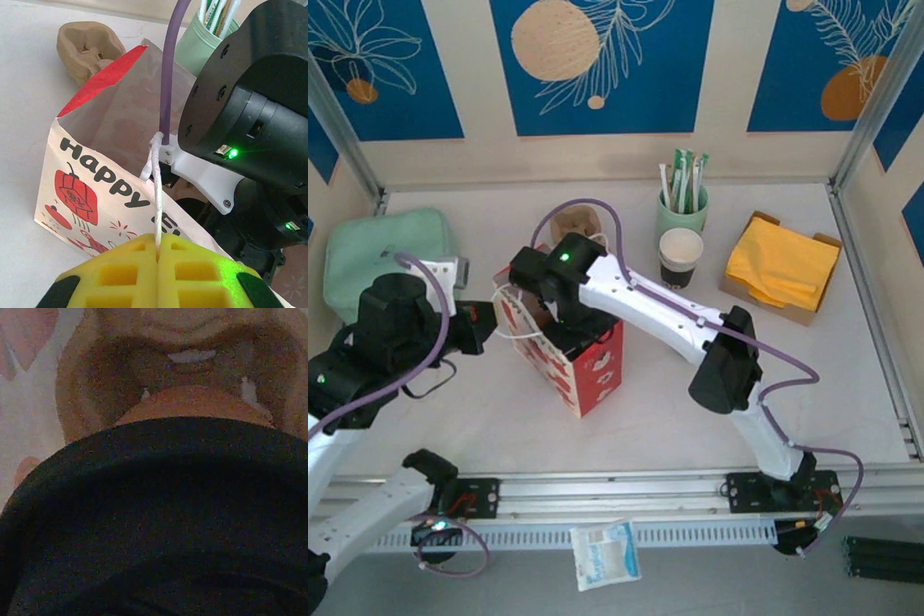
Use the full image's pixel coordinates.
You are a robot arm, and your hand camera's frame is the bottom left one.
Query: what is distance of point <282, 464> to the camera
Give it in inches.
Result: That's 2.8 inches.
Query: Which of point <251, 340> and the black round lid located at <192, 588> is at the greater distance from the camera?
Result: Point <251, 340> is the more distant one.
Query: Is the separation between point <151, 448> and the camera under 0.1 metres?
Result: yep
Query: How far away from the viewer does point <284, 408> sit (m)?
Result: Estimated at 0.173 metres.
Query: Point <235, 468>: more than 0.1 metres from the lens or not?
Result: nope
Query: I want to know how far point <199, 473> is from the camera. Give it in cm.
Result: Roughly 7.3 centimetres.
